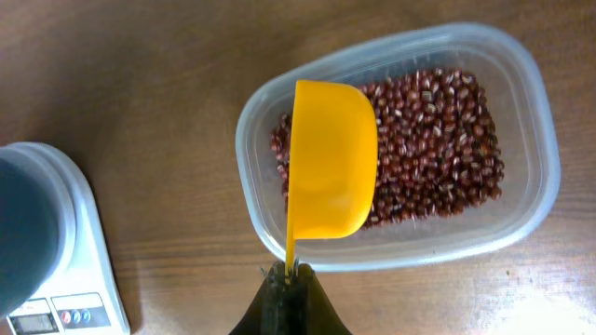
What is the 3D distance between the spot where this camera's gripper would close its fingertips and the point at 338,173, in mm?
36

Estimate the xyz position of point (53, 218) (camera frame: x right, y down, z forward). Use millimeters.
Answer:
(-220, 47, 273)

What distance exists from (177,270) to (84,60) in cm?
23.3

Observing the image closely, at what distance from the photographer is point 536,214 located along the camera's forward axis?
14.2 centimetres

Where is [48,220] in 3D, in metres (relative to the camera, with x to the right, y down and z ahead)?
(-0.220, 0.047, 0.267)

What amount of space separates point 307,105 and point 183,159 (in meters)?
0.208

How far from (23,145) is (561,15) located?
46.2 centimetres

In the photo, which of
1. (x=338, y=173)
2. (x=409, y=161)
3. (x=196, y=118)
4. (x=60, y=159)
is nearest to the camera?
(x=338, y=173)

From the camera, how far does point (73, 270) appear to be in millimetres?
296

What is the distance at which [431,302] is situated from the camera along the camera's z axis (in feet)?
0.753

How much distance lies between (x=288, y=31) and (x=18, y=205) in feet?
0.855

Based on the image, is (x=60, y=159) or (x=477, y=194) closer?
(x=477, y=194)

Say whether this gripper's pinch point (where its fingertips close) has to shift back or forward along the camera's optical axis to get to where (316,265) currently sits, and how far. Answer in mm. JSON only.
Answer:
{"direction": "forward", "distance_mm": 80}

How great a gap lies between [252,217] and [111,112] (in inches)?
8.44

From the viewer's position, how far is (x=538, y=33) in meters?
0.199

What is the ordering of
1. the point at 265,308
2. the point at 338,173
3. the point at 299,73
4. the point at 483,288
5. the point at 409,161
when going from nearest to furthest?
1. the point at 265,308
2. the point at 338,173
3. the point at 299,73
4. the point at 409,161
5. the point at 483,288

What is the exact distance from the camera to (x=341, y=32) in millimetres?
234

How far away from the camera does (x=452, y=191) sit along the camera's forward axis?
184 mm

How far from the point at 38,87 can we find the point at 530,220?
44.6 cm

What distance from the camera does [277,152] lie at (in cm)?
20.6

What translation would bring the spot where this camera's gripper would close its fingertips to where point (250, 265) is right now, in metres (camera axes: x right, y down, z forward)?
(-0.040, 0.053, 0.174)

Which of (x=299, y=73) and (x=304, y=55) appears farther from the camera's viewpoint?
(x=304, y=55)

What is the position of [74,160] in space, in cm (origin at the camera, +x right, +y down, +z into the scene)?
(-23.4, -0.7, 31.8)

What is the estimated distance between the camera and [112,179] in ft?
1.003

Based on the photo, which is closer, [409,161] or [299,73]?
[299,73]

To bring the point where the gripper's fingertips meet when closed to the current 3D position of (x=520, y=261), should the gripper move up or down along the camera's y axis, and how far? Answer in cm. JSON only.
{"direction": "down", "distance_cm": 3.2}

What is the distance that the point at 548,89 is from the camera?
0.199m
